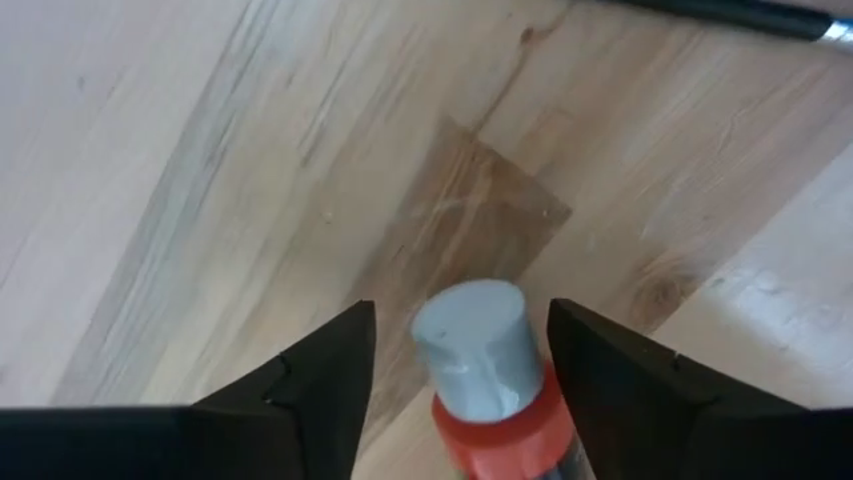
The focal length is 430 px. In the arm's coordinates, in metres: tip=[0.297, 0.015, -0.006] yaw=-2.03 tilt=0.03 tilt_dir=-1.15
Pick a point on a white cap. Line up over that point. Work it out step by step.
White cap: at (472, 334)
Where the gripper would land: (469, 319)
Offset right in the picture ≈ -0.001 m
Offset up in the picture ≈ 0.004 m
Picture right, in the arm's axes = (cos(yaw), sin(yaw)) = (cos(-2.03), sin(-2.03)) = (-0.443, -0.896)
Picture up, in the arm's axes = (-sin(yaw), cos(yaw)) = (0.896, -0.443)
Move = offset right × picture right + offset up × picture up = -0.001 × (-0.443, -0.896) + 0.004 × (0.896, -0.443) = (0.004, -0.001) m
New position = tip + move = (0.297, 0.015) + (0.004, -0.001) = (0.301, 0.014) m
Length of the move = √(0.004² + (-0.001)²) = 0.004 m
Lined up before the move (within 0.02 m)? 0.004 < 0.02, so yes
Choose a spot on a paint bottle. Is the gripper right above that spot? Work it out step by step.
Paint bottle: at (501, 418)
Where the gripper would land: (469, 319)
Offset right in the picture ≈ 0.006 m
Offset up in the picture ≈ -0.015 m
Picture right, in the arm's axes = (cos(yaw), sin(yaw)) = (cos(-2.03), sin(-2.03)) = (-0.443, -0.896)
Picture up, in the arm's axes = (-sin(yaw), cos(yaw)) = (0.896, -0.443)
Move = offset right × picture right + offset up × picture up = 0.006 × (-0.443, -0.896) + (-0.015) × (0.896, -0.443) = (-0.016, 0.001) m
New position = tip + move = (0.297, 0.015) + (-0.016, 0.001) = (0.281, 0.016) m
Length of the move = √((-0.016)² + 0.001²) = 0.016 m
Lined up (within 0.02 m)? 0.016 < 0.02, so yes
